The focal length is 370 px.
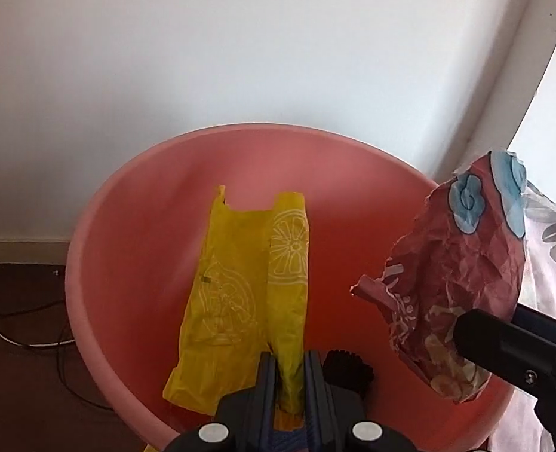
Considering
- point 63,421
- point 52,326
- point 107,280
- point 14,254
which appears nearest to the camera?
point 107,280

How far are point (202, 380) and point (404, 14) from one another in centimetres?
58.7

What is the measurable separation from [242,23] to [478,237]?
19.51 inches

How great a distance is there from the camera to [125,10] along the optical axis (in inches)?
17.59

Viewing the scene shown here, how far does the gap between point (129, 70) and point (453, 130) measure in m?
0.587

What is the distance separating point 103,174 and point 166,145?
19.82 inches

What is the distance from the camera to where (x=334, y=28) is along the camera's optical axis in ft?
1.670

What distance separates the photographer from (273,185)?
27.0 centimetres

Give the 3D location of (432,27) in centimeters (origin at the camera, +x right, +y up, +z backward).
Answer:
(24.6, 33.4, -50.7)

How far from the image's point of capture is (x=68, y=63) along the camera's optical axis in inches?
18.98

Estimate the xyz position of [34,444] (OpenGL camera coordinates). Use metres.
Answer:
(-0.453, -0.377, -0.474)

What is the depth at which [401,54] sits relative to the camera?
1.774 feet

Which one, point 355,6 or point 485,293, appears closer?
point 485,293

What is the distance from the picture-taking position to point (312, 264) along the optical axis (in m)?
0.310

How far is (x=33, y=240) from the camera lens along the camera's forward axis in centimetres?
70.0

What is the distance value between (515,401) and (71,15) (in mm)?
667

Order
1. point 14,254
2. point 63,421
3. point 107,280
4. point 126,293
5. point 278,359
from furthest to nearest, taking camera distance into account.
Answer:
point 14,254
point 63,421
point 126,293
point 107,280
point 278,359

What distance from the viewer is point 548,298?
0.699 ft

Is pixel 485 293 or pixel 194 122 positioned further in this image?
pixel 194 122

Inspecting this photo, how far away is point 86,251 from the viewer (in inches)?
5.61

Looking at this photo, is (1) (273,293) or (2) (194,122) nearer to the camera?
(1) (273,293)

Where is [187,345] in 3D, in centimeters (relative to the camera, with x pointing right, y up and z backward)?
(-3.2, -4.2, -12.3)

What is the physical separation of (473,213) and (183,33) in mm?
511
